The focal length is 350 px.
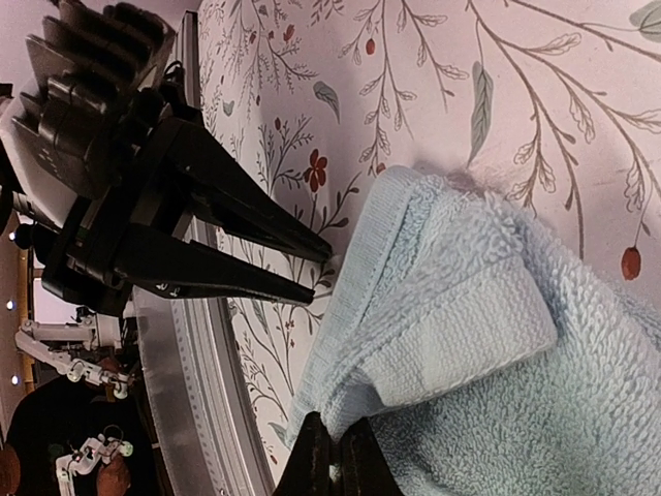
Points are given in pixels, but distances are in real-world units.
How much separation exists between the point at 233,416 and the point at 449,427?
22.2cm

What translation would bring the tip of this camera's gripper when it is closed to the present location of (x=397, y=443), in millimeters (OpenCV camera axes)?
(19, 10, 4)

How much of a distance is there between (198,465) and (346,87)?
446mm

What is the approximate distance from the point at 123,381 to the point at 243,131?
3.041 feet

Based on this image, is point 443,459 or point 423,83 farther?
point 423,83

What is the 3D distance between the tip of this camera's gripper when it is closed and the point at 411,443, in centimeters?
2.6

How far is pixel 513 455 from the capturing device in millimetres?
81

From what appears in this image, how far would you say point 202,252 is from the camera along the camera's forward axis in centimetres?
12.4

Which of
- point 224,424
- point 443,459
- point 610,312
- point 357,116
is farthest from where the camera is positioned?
point 224,424

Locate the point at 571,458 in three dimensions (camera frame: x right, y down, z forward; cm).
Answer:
(6.5, 5.7, 6.8)

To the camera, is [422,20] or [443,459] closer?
[443,459]

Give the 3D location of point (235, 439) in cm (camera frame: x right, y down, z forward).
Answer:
(-8.0, 16.2, 25.6)

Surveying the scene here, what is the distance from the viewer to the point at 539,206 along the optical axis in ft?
0.286

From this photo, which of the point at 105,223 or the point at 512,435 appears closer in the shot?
the point at 512,435

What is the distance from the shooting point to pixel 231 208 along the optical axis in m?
0.136

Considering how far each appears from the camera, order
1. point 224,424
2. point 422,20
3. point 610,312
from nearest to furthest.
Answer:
point 610,312 < point 422,20 < point 224,424

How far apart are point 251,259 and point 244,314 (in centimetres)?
4.0

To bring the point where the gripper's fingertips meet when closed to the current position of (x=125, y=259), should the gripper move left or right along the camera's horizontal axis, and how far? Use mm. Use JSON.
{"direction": "left", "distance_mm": 75}

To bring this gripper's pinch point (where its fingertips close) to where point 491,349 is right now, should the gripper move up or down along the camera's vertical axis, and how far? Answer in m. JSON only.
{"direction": "up", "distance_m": 0.028}

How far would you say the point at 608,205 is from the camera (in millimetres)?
71

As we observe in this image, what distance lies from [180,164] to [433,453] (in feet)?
0.442

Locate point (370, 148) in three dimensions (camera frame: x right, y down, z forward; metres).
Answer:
(0.015, -0.039, 0.139)

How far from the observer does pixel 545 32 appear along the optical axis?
0.079m

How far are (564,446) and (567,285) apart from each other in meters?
0.045

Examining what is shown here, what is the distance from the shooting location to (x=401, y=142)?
126mm

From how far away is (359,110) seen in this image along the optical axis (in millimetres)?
143

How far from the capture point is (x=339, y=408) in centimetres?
8.0
